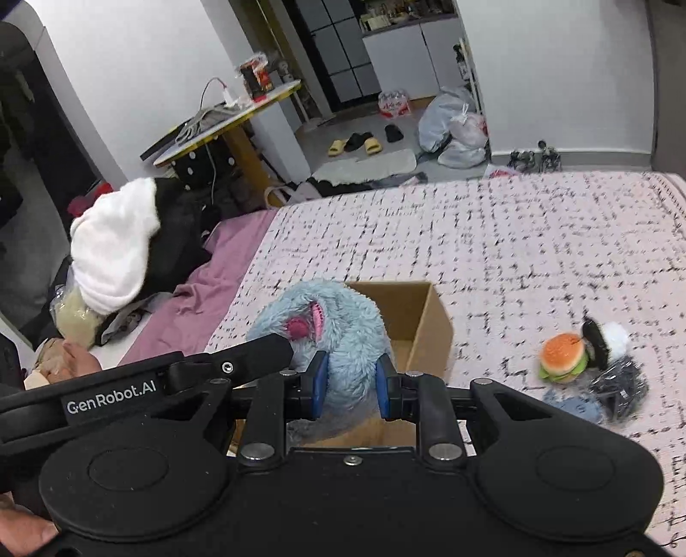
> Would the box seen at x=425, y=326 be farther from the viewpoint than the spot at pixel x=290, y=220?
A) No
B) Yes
A
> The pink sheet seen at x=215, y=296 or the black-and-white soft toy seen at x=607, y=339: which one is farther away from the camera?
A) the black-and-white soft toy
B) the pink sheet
B
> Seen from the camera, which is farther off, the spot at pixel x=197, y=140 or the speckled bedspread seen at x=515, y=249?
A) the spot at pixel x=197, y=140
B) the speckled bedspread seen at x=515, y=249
A
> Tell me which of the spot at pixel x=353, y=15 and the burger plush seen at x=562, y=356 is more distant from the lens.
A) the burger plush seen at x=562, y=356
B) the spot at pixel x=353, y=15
B
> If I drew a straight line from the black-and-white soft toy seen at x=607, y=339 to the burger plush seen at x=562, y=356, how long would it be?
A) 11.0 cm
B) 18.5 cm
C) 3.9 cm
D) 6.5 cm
D
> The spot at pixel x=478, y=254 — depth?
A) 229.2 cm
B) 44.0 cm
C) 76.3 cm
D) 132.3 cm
B
